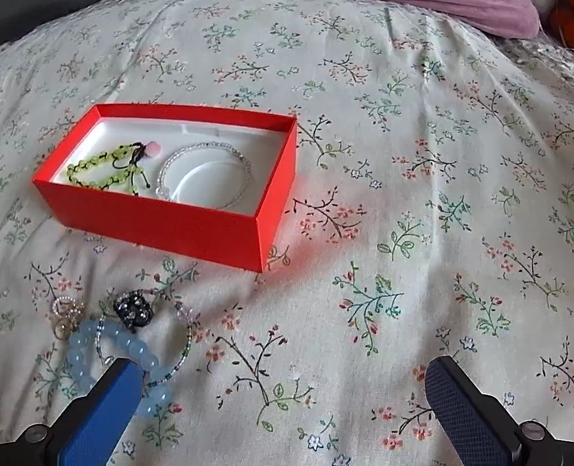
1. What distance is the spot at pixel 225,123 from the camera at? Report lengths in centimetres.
23.8 centimetres
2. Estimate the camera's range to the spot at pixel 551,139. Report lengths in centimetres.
29.0 centimetres
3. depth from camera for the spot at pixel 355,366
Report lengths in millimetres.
181 millimetres
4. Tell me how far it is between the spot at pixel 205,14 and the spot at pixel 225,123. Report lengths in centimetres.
26.8 centimetres
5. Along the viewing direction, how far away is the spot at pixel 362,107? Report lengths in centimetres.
30.5 centimetres
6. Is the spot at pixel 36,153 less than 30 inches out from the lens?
yes
